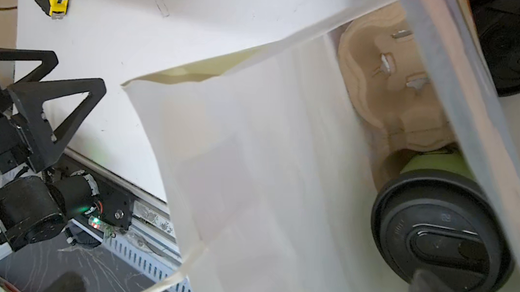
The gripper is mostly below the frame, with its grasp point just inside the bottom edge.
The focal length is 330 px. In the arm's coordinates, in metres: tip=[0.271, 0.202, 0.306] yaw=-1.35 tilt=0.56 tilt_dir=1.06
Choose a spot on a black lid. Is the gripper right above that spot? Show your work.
Black lid: pixel (519, 27)
Spot straight below the gripper: (359, 125)
Offset right in the picture ≈ 0.128 m
Offset up in the picture ≈ 0.090 m
Picture right, in the arm's axes = (cos(yaw), sin(yaw)) = (cos(-1.35), sin(-1.35)) = (0.219, -0.976)
Picture up, in the arm's axes = (-sin(yaw), cos(yaw)) = (0.976, 0.219)
Move = offset right · picture right + offset up · picture up = 0.128 · (0.219, -0.976) + 0.090 · (0.976, 0.219) = (0.116, -0.105) m
New position = tip + move = (0.271, 0.202) + (0.116, -0.105) = (0.387, 0.097) m
Distance to move = √(0.116² + (-0.105)²) = 0.156 m
Lined up (within 0.02 m)? 0.156 ≥ 0.02, so no
